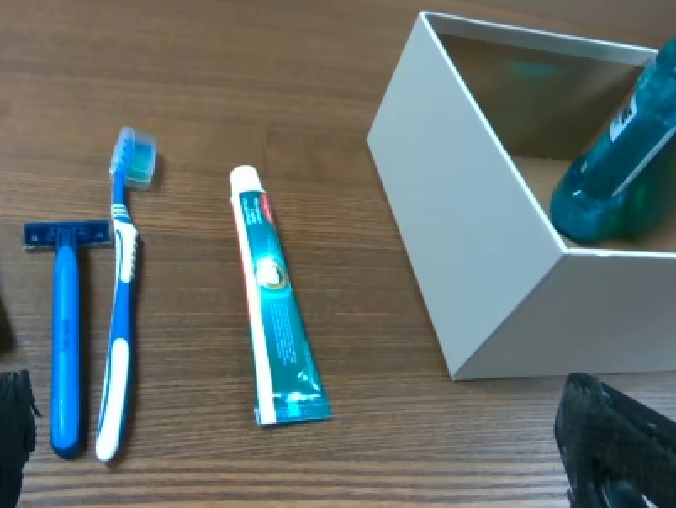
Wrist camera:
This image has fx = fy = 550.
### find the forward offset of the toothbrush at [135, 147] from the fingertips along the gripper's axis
approx. 235 millimetres

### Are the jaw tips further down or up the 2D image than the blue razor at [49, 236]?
down

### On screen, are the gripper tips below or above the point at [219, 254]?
below

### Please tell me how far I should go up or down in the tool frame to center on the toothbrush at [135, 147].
down: 38 millimetres

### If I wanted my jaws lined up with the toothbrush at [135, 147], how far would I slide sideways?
left: 97 millimetres

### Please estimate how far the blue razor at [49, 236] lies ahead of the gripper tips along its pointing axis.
approx. 164 millimetres

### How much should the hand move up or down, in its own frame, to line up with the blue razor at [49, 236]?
down: 59 millimetres

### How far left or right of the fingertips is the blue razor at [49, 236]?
left: 123 millimetres

